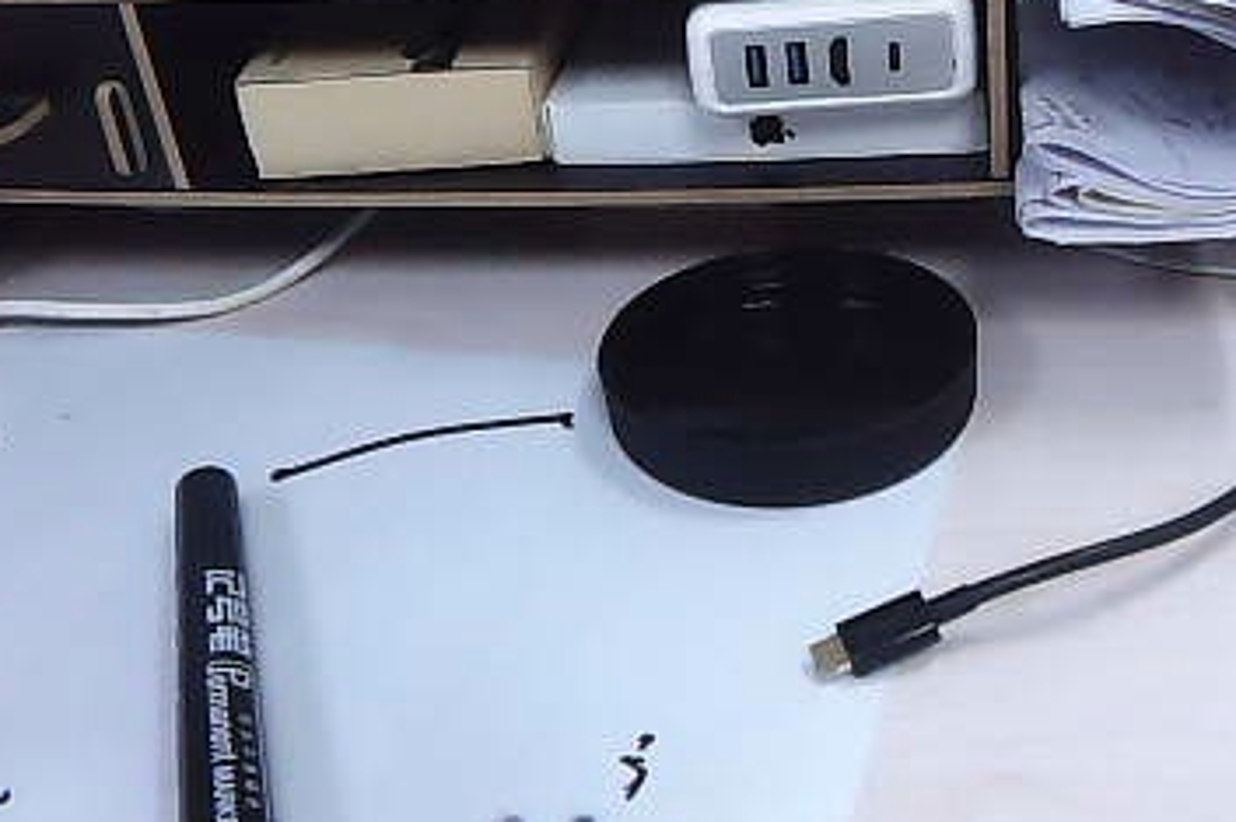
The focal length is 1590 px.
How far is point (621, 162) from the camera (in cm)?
47.0
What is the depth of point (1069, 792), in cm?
30.0
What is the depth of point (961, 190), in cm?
44.5
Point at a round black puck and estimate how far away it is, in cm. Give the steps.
Position in the image: (768, 376)
Endpoints: (600, 377), (975, 377)
Apparent span = 975 − 600 = 375 px
True span ≈ 9.8 cm
Depth = focal length × true span / apparent span = 1590 × 9.8 / 375 = 41.6 cm
